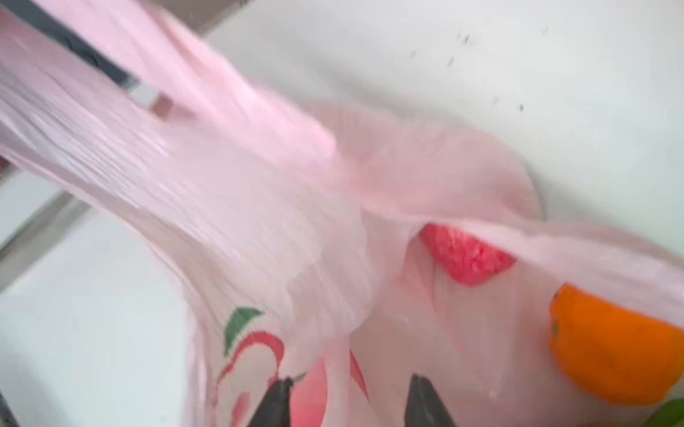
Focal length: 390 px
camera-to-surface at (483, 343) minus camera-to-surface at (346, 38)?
-14.1 centimeters
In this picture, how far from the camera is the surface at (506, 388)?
26.9 centimeters
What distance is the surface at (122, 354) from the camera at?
30.0 centimeters
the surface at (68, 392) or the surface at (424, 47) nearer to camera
the surface at (68, 392)
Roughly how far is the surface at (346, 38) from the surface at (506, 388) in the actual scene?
34.6 centimeters
